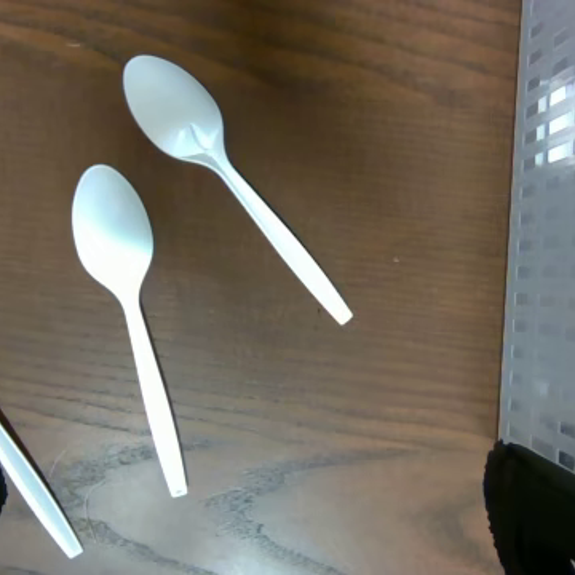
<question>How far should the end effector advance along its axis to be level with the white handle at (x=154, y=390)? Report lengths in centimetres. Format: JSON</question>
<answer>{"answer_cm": 13.9}</answer>
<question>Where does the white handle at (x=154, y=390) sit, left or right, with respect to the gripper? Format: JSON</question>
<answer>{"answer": "left"}</answer>
